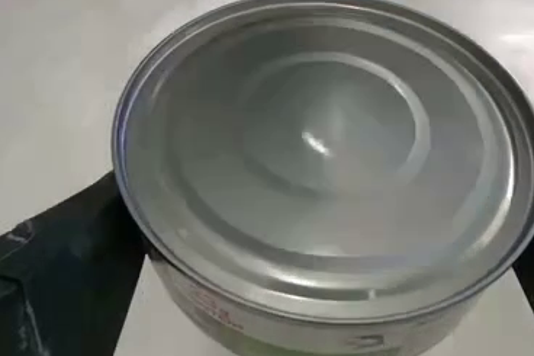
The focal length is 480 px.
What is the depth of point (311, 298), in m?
0.074
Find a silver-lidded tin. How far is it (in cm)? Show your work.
Pixel: (325, 162)
Endpoints: (170, 35), (471, 306)
Apparent span = sqrt((471 - 170)^2 + (306 - 35)^2) = 405 px
Physical span ≈ 8.1 cm
Distance = focal length * physical span / apparent span = 480 * 8.1 / 405 = 9.6 cm
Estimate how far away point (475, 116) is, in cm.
9.6
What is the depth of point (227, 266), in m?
0.077
